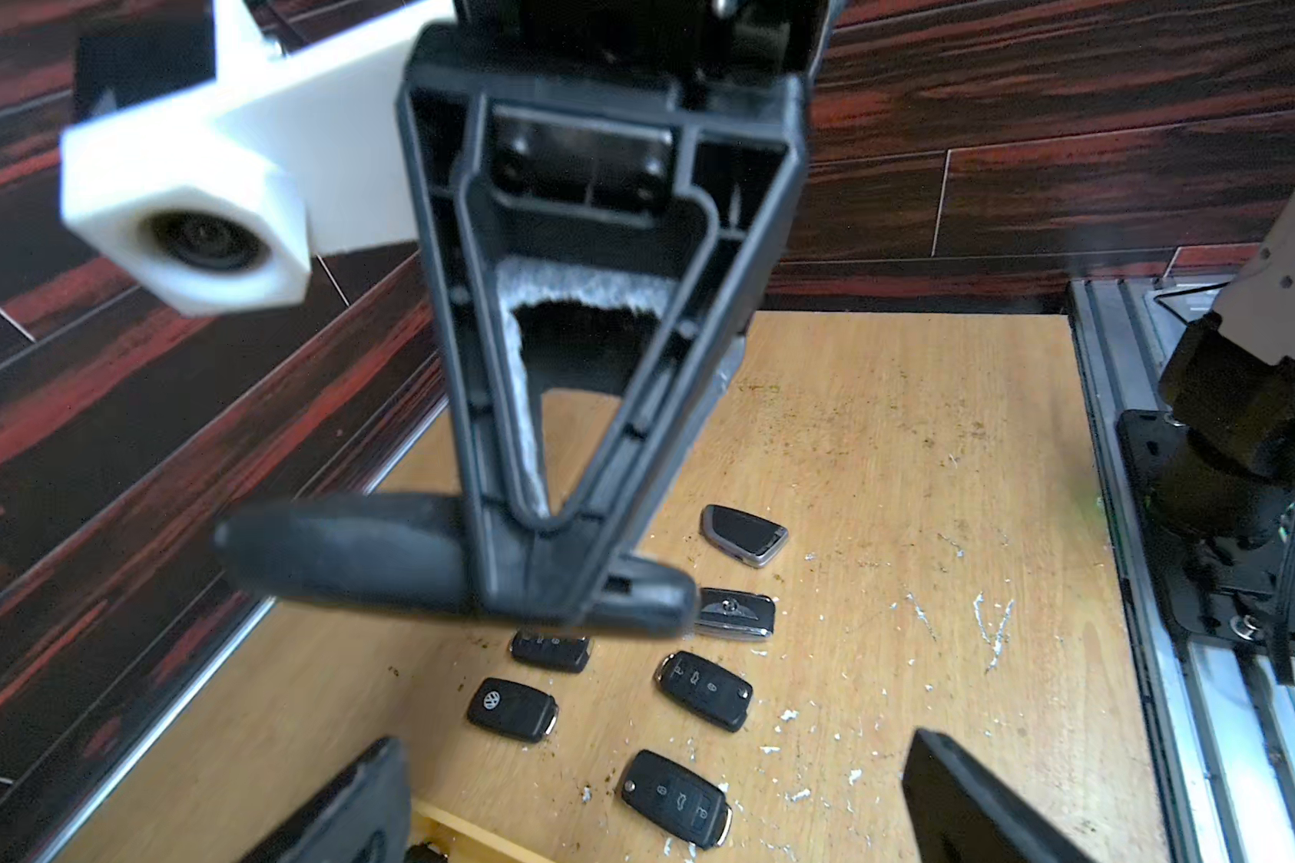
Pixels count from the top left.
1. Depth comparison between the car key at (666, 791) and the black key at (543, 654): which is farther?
the black key
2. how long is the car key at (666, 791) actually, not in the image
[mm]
approx. 70 millimeters
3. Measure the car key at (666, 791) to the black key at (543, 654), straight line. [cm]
approx. 13.3 centimeters
